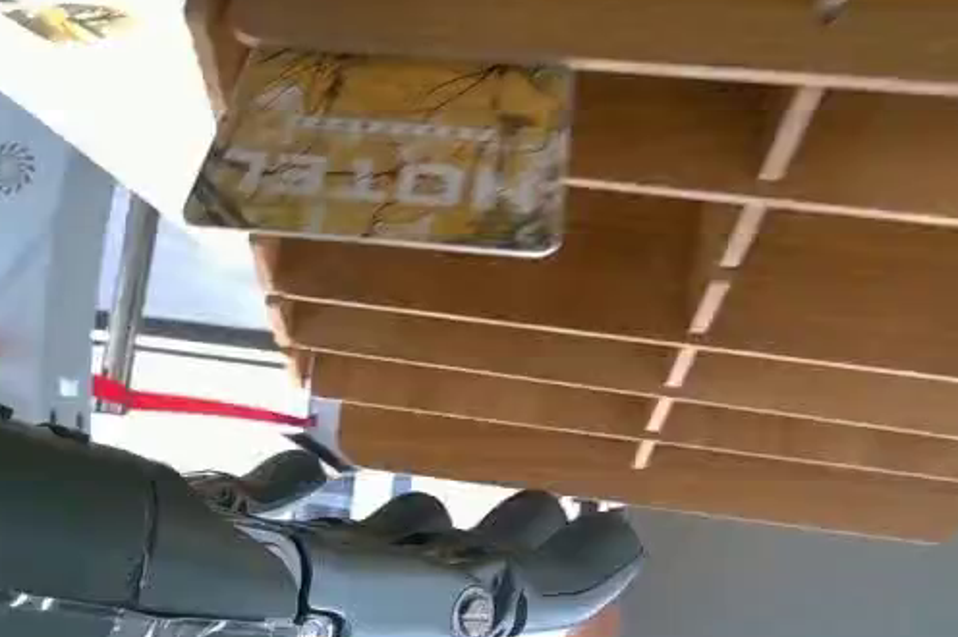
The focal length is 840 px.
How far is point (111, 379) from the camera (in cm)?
193.9
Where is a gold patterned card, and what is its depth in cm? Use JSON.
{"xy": [375, 149], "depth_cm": 12.9}
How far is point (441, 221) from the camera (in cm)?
12.1
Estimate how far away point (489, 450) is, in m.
0.275
